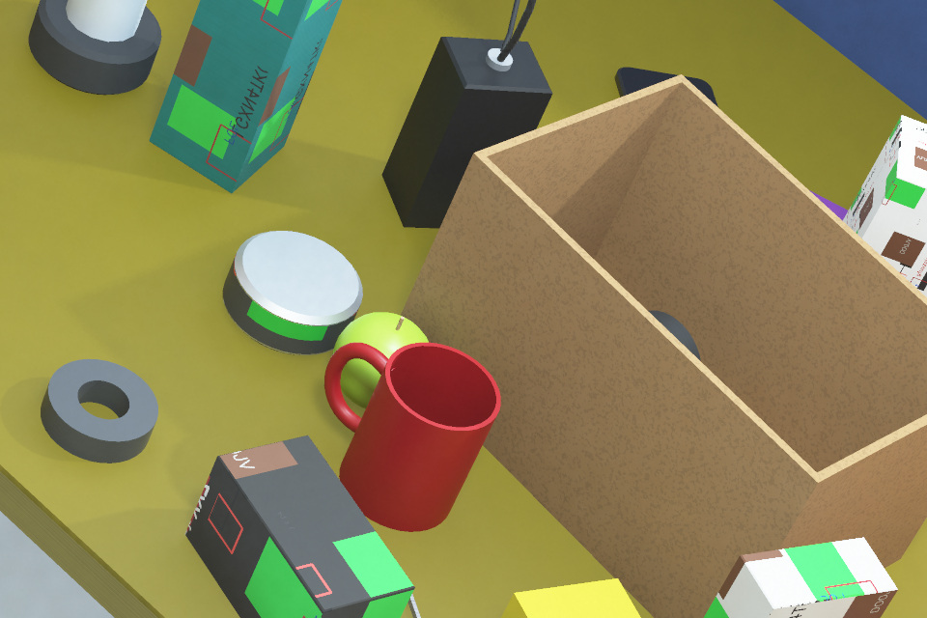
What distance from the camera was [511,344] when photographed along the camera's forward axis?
6.625 feet

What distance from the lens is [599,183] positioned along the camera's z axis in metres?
2.142

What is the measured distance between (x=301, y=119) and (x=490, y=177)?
0.939 ft

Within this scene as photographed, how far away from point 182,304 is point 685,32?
1.884ft

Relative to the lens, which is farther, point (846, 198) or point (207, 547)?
point (846, 198)

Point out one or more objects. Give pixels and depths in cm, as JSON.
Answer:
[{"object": "can", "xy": [292, 292], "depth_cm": 205.4}, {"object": "box", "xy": [293, 539], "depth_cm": 184.8}]

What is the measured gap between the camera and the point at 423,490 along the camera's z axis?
1960 mm

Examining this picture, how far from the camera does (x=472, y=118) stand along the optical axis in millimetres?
2135

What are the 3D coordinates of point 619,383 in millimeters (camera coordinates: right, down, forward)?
(94, 45, 1965)

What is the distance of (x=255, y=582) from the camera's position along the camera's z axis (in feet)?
6.125

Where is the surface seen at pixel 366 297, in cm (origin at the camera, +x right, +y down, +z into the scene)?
(-6.3, -0.7, 212.9)

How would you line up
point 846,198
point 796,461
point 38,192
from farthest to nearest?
point 846,198, point 38,192, point 796,461

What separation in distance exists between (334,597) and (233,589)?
0.283 feet

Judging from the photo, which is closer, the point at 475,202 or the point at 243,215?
the point at 475,202

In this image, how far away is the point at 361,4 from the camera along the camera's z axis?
92.96 inches

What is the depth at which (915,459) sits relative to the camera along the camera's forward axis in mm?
1985

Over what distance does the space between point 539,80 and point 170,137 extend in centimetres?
24.6

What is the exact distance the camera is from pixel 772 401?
7.049 ft
